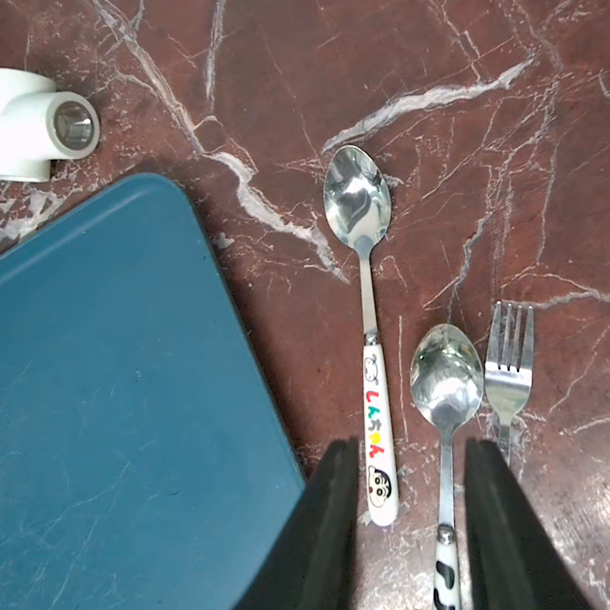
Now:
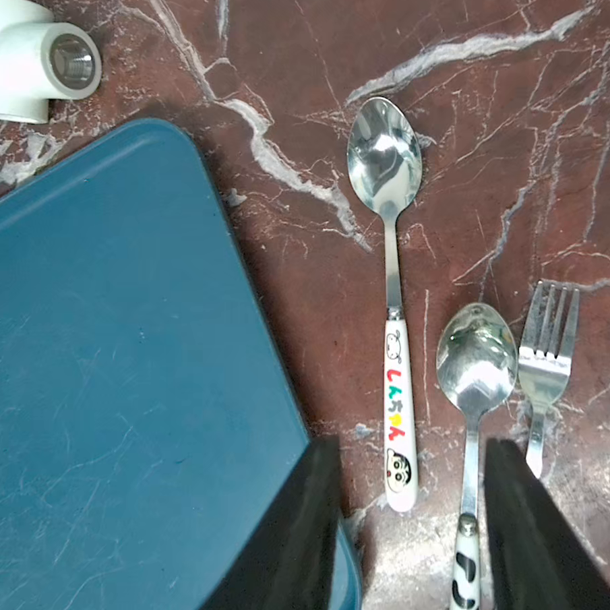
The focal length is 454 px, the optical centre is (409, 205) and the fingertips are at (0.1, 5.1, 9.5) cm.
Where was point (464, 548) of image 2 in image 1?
[443, 556]
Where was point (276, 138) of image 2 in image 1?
[260, 185]
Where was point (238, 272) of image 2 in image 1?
[227, 310]
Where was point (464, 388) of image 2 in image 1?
[436, 404]
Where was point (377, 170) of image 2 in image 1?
[350, 210]
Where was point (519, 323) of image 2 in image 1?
[483, 341]
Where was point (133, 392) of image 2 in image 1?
[130, 429]
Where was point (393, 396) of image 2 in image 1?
[372, 416]
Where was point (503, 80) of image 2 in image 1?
[459, 125]
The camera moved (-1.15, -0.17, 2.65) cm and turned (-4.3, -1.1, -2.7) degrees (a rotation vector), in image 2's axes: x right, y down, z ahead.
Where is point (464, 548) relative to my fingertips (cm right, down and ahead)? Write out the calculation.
In image 1: (443, 556)
Lens distortion: small
With the camera's turn undone = (443, 556) rotated by (4.3, 1.1, 2.7) degrees = (435, 506)
Disparity in y = 506 - 548 = -42 px
Pixels from centre = 506 - 205 = 301 px
Depth = (focal length * move down - pixels from centre * move ahead) / disparity = (454 * (-0.17) - 301 * 2.65) / (-42) = (-77.18 - 797.65) / (-42) = -874.83 / (-42) = 20.8 cm
Right of the camera ~ 2.6 cm
Down from the camera ~ 14.7 cm
From the fingertips = (right, down, depth) - fingertips = (2.6, 14.7, 20.8) - (0.1, 5.1, 9.5) = (2.5, 9.6, 11.3) cm
Is that point where the fingertips would close? no
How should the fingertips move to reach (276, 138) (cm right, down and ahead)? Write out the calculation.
In image 1: (260, 185)
Lens distortion: small
With the camera's turn undone = (260, 185) rotated by (4.3, 1.1, 2.7) degrees = (271, 144)
Disparity in y = 144 - 138 = 6 px, too small to triangulate
Depth by eye ~ 24.8 cm
Right of the camera ~ -7.2 cm
Down from the camera ~ -3.4 cm
From the fingertips = (right, down, depth) - fingertips = (-7.2, -3.4, 24.8) - (0.1, 5.1, 9.5) = (-7.3, -8.5, 15.3) cm
Is that point where the fingertips would close? no
